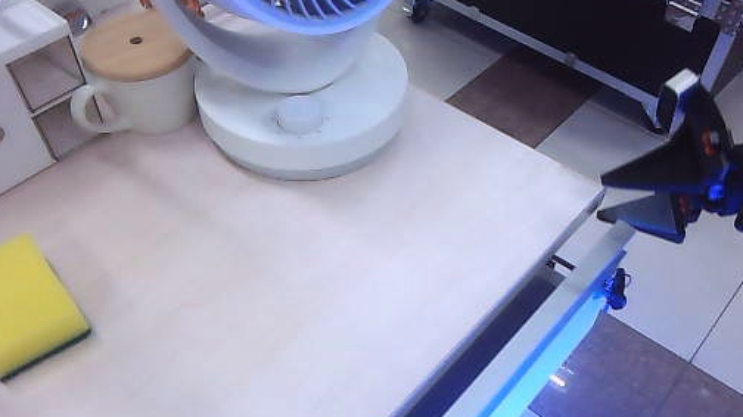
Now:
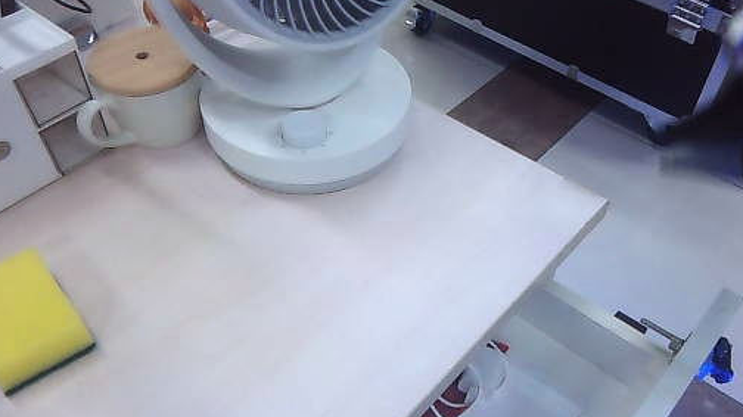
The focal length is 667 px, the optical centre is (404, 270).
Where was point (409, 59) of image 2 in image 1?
[406, 46]
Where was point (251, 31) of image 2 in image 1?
[246, 15]
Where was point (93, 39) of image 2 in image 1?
[87, 23]
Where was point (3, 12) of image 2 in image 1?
out of view
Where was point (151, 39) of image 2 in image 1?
[145, 23]
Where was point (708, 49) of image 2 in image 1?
[706, 37]
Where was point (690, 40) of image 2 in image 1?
[688, 28]
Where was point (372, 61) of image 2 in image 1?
[368, 47]
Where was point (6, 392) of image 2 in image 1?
[2, 379]
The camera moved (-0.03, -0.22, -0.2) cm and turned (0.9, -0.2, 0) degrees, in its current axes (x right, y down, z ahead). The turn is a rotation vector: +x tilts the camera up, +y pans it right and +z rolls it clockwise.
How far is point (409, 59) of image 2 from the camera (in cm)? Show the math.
Match in image 1: (406, 46)
Lens distortion: small
With the camera's turn undone = (406, 46) rotated by (-0.9, 0.2, 0) degrees = (408, 58)
Shift in x = 408 - 409 = -1 px, too small to triangulate
Depth by eye ≈ 209.1 cm
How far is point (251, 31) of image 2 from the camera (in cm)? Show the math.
Match in image 1: (246, 15)
Lens distortion: small
With the camera's turn undone = (246, 15) rotated by (-0.9, 0.2, 0) degrees = (249, 27)
Shift in y = 27 - 31 = -4 px, too small to triangulate
Depth by eye ≈ 49.0 cm
